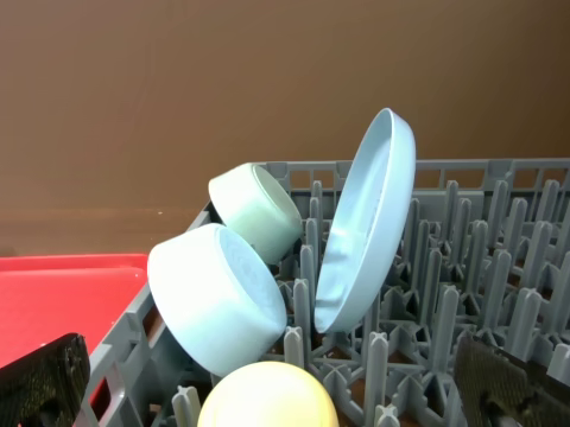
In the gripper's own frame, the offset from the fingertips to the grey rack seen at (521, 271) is 10.4 inches right, 6.1 inches down and 10.8 inches forward.
